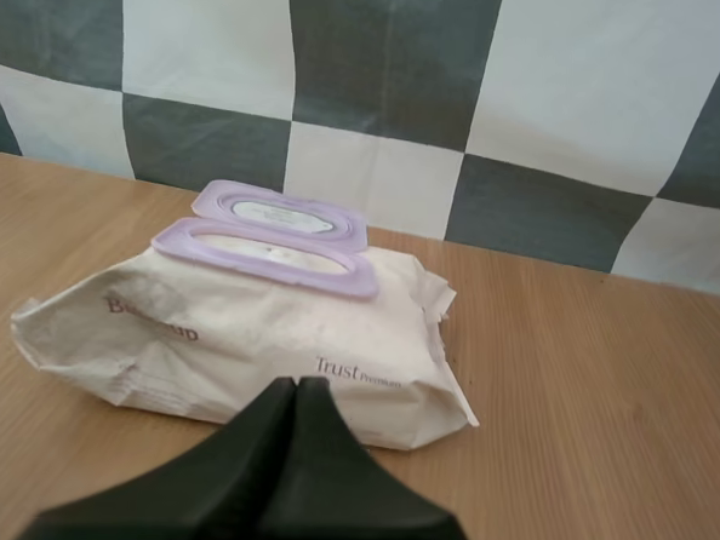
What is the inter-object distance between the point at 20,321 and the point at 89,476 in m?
0.08

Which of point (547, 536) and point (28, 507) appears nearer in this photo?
point (28, 507)

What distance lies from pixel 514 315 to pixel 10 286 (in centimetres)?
36.2

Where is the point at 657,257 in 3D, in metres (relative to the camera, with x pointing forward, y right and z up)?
(0.419, 0.265, 0.011)

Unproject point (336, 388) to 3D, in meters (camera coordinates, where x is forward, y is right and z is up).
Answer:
(0.217, -0.011, -0.055)

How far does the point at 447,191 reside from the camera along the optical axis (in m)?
0.43

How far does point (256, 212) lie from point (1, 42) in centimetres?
33.3

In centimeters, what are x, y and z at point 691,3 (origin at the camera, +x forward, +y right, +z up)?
(31.5, 22.1, 17.9)

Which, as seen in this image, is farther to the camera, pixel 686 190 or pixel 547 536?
pixel 686 190

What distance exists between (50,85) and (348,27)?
0.29 metres

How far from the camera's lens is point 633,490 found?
25.1 centimetres

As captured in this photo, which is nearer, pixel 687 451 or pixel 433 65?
pixel 687 451

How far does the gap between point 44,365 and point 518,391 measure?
0.876 ft

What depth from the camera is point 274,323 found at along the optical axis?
218mm

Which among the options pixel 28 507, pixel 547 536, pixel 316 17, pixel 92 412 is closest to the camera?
pixel 28 507

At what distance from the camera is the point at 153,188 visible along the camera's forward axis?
451 millimetres

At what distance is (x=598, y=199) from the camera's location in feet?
1.31

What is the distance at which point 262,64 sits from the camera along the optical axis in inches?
15.77

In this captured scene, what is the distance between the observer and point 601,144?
0.37m

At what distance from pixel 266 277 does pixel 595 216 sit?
313 millimetres

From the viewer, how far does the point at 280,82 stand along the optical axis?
0.41 m

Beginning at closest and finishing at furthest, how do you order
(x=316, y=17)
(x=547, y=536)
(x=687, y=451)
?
1. (x=547, y=536)
2. (x=687, y=451)
3. (x=316, y=17)

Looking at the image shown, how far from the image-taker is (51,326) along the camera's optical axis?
217mm
